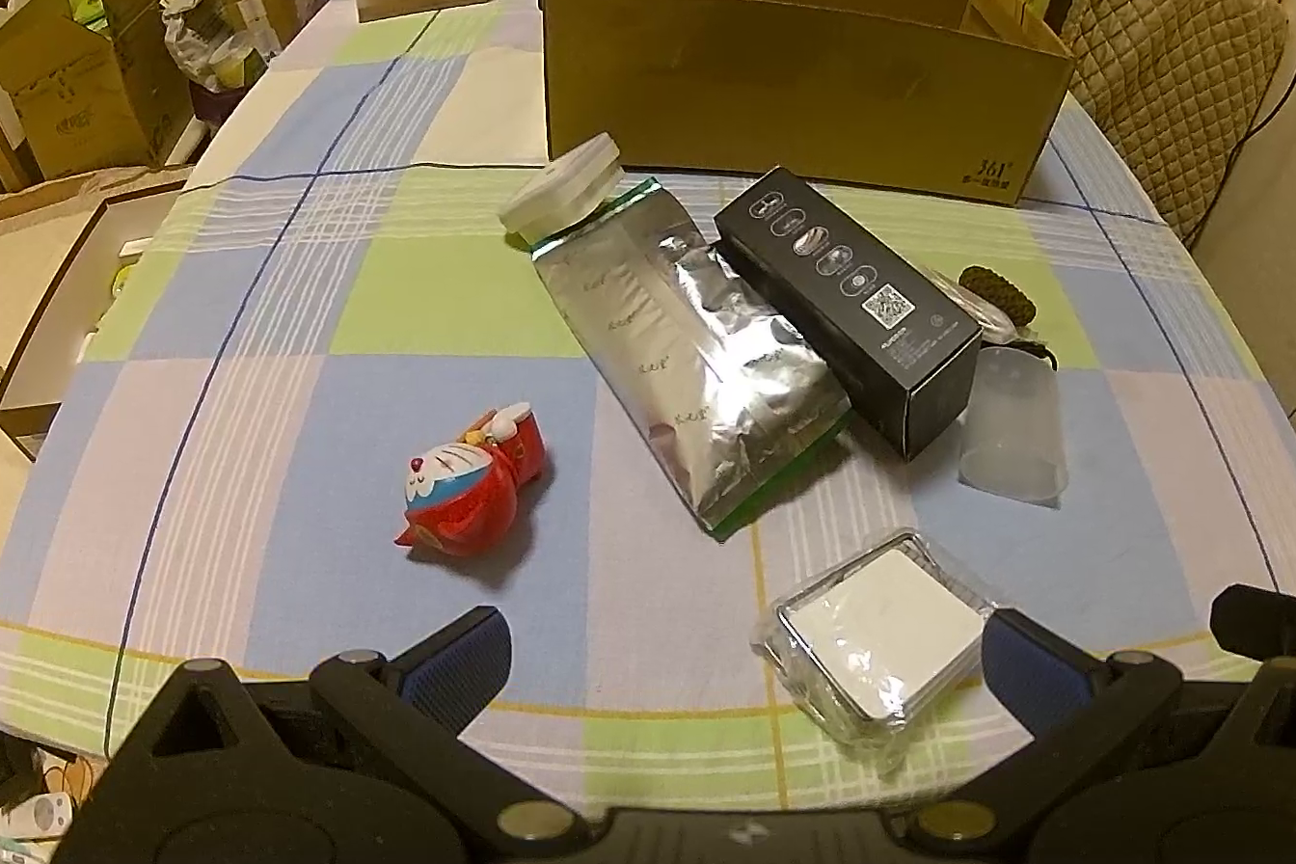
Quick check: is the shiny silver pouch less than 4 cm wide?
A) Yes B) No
B)
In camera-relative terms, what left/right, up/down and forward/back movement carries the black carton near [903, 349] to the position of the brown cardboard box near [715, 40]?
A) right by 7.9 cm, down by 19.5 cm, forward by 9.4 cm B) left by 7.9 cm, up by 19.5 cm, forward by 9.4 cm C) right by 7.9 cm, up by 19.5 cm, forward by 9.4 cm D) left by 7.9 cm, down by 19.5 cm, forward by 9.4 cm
B)
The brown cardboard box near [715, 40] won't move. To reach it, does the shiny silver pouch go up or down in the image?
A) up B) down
A)
